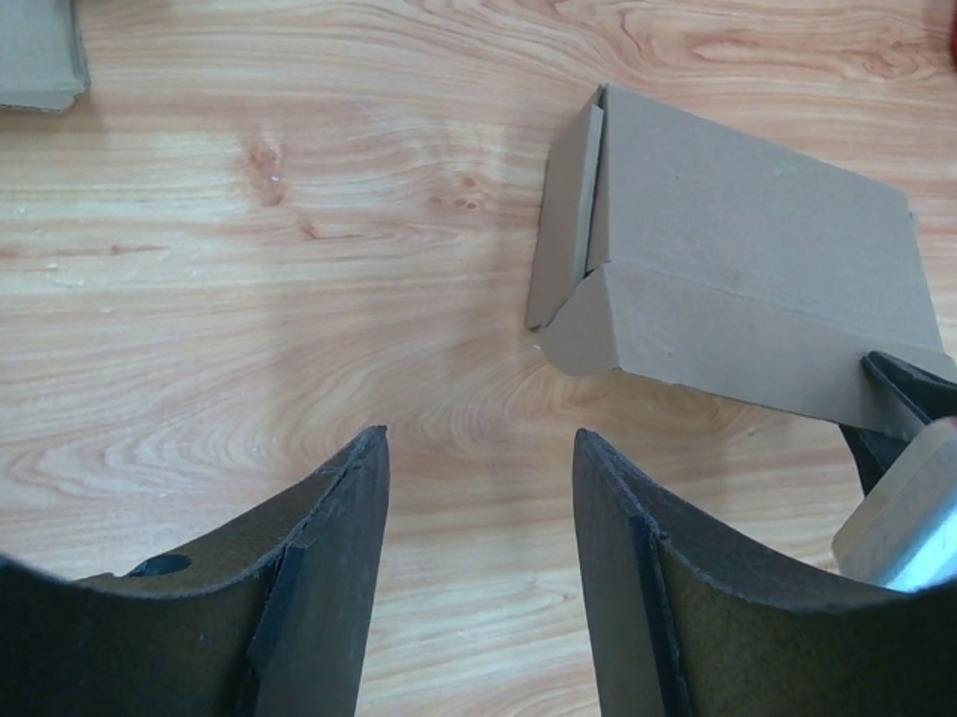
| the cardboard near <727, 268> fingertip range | 158 millimeters |
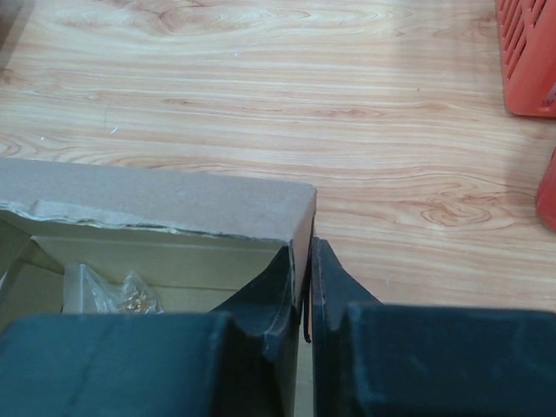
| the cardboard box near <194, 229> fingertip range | 51 millimeters |
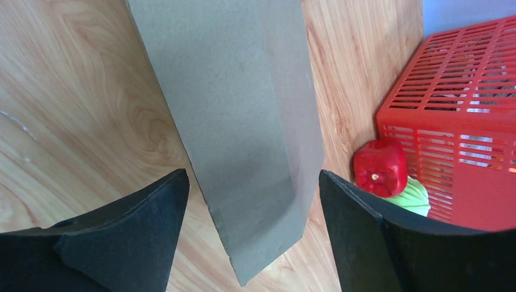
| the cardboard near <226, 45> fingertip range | 72 millimeters |
